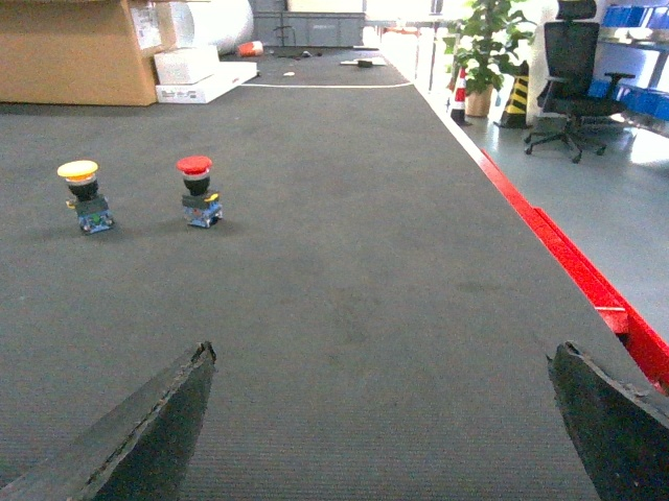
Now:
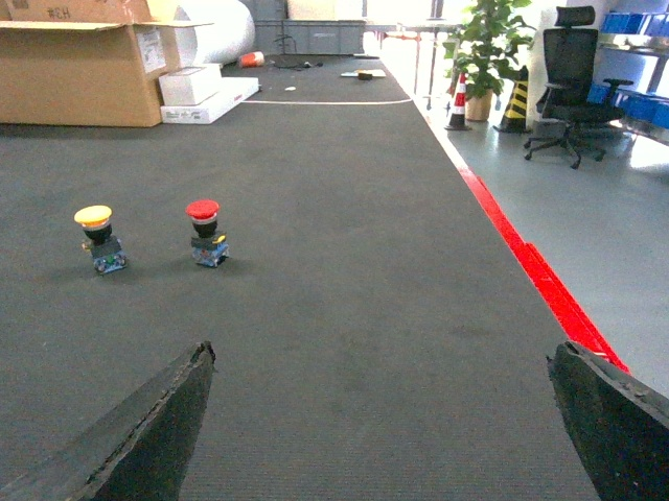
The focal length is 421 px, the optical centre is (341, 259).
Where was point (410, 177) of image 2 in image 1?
[411, 150]
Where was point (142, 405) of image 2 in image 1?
on the gripper
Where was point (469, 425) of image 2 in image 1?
[480, 375]
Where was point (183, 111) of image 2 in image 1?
[179, 90]
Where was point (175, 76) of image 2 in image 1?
[171, 54]
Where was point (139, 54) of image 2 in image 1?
[133, 29]
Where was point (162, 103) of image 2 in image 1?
[157, 82]
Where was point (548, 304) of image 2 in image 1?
[559, 263]
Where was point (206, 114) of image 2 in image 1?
[202, 94]
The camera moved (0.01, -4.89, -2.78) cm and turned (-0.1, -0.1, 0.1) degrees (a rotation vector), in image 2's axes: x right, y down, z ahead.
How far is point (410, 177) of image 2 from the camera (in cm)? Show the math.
Same point in image 1: (411, 150)
Lens distortion: small
Corrected for the turn = (411, 150) rotated by (0.1, 0.1, -0.1) degrees = (412, 149)
Shift in y = 149 - 177 = -28 px
Pixels from centre = 149 - 259 = -110 px
Depth = (focal length * move down - pixels from centre * move ahead) / shift = (421 * (-4.89) - (-110) * (-2.78)) / (-28) = (-2058.69 - 305.8) / (-28) = -2364.49 / (-28) = 84.4 cm
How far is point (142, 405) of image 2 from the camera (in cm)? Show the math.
Same point in image 1: it moves with the camera, so can't triangulate
Depth by eye: about 7.5 cm
